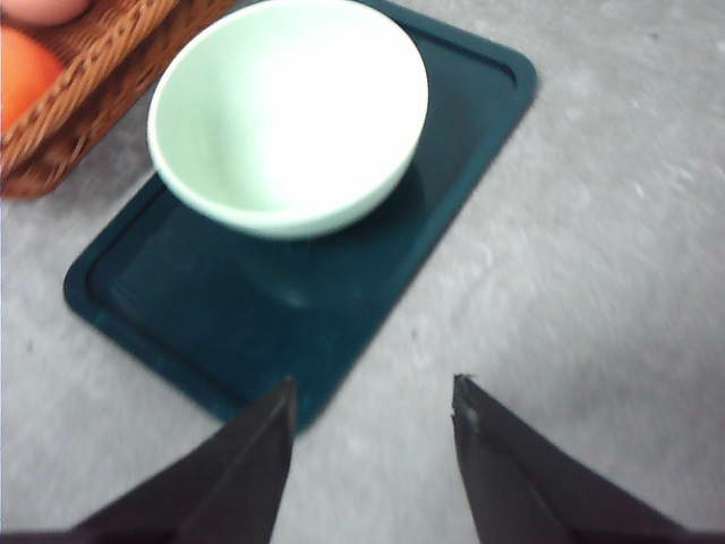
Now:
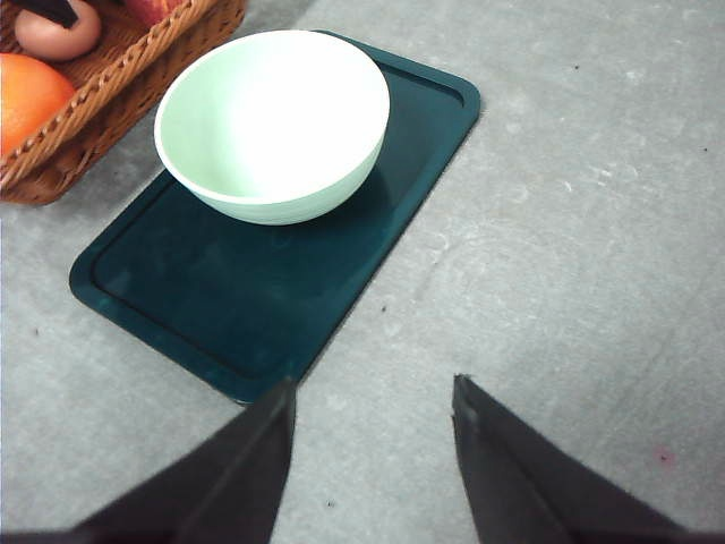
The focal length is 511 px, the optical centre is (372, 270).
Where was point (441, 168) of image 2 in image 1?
[486, 164]
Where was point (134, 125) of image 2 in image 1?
[134, 104]
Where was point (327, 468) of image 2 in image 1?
[347, 524]
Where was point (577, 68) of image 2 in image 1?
[655, 37]
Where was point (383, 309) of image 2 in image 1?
[413, 336]
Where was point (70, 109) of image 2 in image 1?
[53, 96]
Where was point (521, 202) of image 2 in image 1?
[581, 208]
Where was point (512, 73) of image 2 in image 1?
[575, 42]
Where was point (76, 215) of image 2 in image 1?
[72, 211]
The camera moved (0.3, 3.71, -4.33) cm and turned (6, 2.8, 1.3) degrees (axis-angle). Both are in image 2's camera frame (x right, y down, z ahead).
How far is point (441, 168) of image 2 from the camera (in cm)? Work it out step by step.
In image 1: (486, 164)
Lens distortion: small
Without the rotation = (486, 164) rotated by (-6, -2.8, -1.3) degrees = (457, 217)
Parallax in y = 217 - 168 = 49 px
Pixels from centre = 217 - 270 = -53 px
Depth = (focal length * move down - pixels from centre * move ahead) / parallax = (511 * 3.71 - (-53) * (-4.33)) / 49 = (1895.81 - 229.49) / 49 = 1666.32 / 49 = 34.0 cm
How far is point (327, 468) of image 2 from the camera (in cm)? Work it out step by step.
In image 1: (347, 524)
Lens distortion: small
Without the rotation = (347, 524) rotated by (-6, -2.8, -1.3) degrees = (326, 597)
Parallax in y = 597 - 468 = 129 px
Pixels from centre = 597 - 270 = 327 px
Depth = (focal length * move down - pixels from centre * move ahead) / parallax = (511 * 3.71 - 327 * (-4.33)) / 129 = (1895.81 - (-1415.91)) / 129 = 3311.72 / 129 = 25.7 cm
